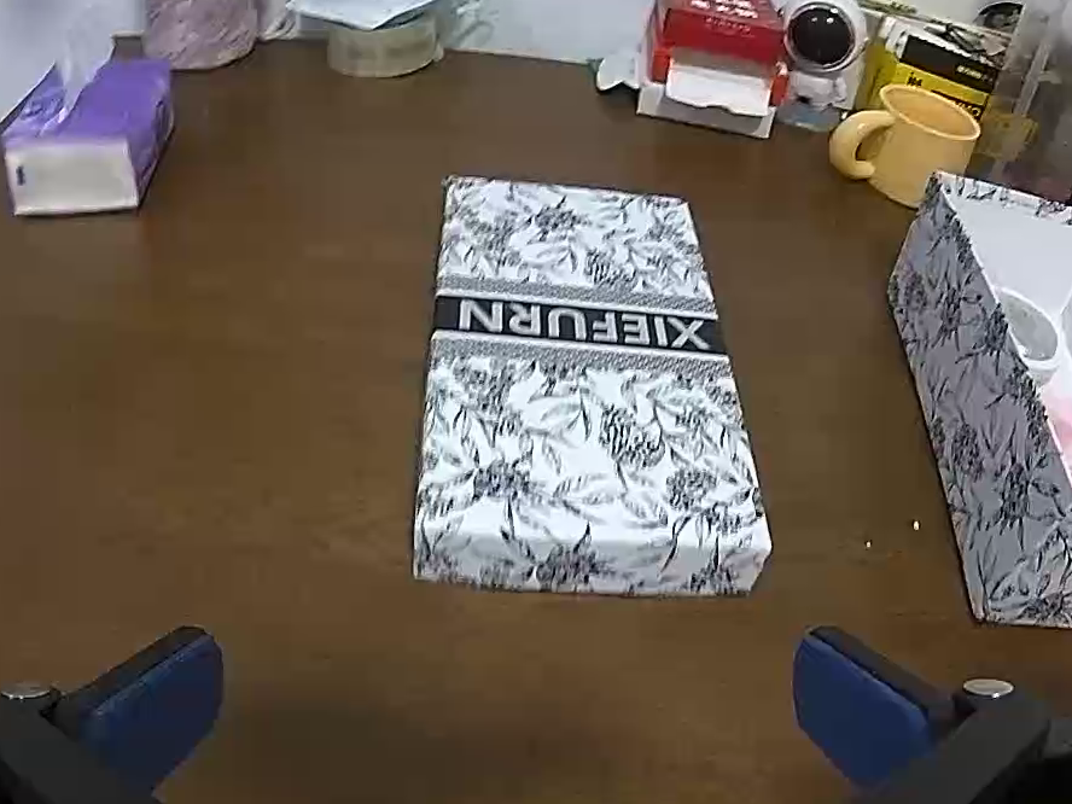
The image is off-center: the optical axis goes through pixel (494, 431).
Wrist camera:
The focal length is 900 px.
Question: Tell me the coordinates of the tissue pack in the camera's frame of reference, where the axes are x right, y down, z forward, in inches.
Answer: (-10.7, -7.1, 20.9)

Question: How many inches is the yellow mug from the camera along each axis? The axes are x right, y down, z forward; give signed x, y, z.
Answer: (12.8, -8.6, 26.0)

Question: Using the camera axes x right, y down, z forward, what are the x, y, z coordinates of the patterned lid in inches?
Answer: (1.6, -0.5, 17.4)

